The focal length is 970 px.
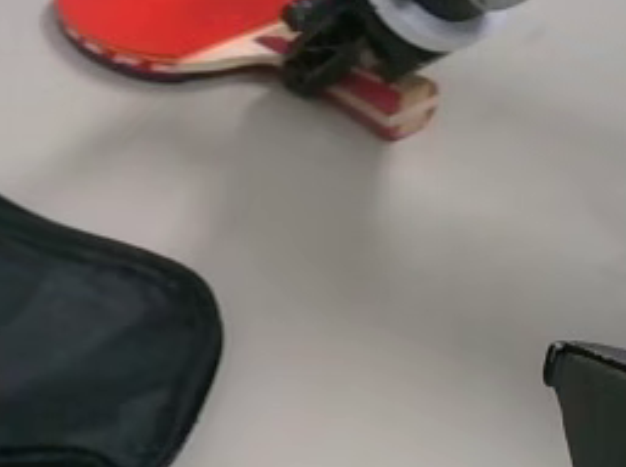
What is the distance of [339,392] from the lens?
0.341 metres

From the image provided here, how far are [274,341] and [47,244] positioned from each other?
0.103 metres

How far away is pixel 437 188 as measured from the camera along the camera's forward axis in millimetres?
436

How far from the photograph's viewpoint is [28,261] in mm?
380

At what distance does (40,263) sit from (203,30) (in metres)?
0.191

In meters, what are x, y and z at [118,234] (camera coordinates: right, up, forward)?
(-0.085, -0.001, 0.411)

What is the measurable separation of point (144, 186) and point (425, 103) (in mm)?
137

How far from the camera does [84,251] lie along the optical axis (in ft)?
1.242

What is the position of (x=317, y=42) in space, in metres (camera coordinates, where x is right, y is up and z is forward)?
(0.001, 0.091, 0.465)

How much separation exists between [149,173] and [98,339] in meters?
0.118

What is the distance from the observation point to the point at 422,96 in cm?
46.0

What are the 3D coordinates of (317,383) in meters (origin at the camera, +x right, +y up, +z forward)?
(0.001, -0.054, 0.344)

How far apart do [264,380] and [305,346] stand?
0.075ft

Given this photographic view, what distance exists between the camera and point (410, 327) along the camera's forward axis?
36.8 centimetres

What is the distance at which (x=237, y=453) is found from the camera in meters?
0.317

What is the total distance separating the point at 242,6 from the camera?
536mm

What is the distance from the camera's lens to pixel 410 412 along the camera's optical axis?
33.4 centimetres

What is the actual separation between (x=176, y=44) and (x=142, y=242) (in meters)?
0.141
